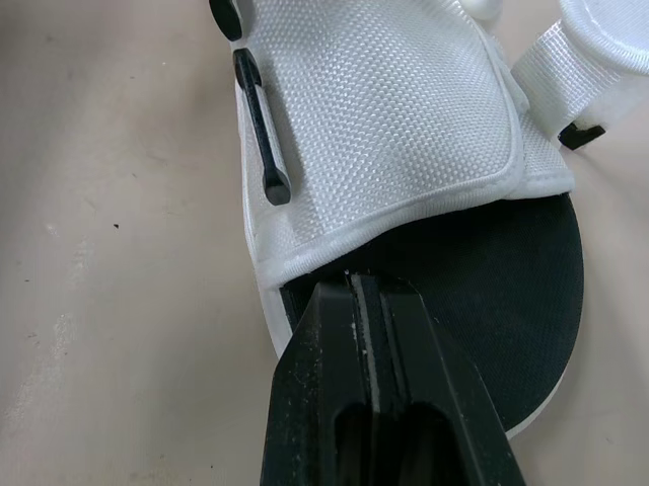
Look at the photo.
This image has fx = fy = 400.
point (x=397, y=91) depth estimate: 0.095 metres
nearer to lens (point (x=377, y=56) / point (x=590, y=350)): Point (x=377, y=56)
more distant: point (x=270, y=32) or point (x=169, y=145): Point (x=169, y=145)
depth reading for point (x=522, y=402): 0.103 metres
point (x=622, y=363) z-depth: 0.126 metres
